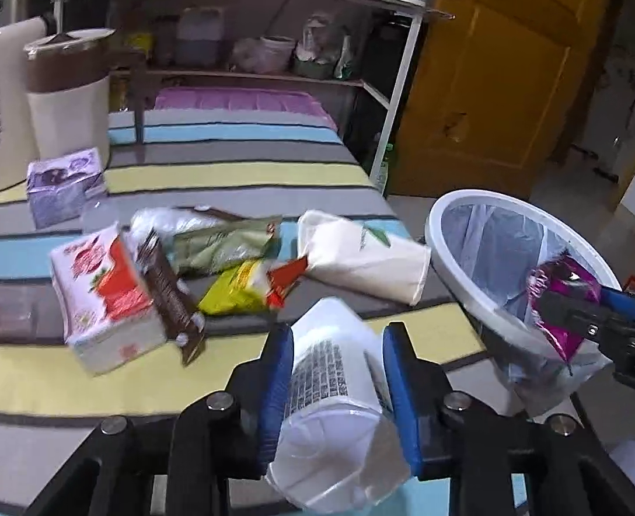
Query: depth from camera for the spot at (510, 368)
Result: 9.7 in
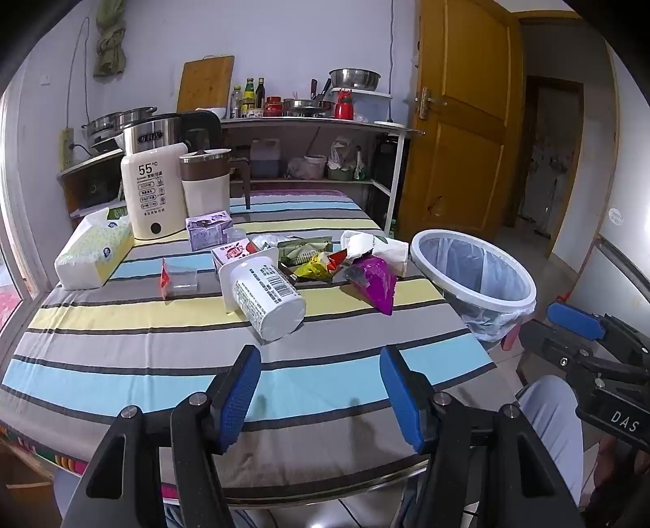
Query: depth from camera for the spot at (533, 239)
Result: 85.8 in
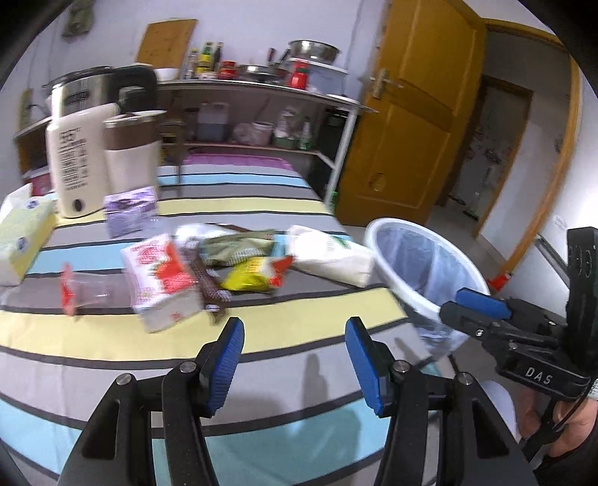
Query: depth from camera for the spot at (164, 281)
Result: 6.0 in
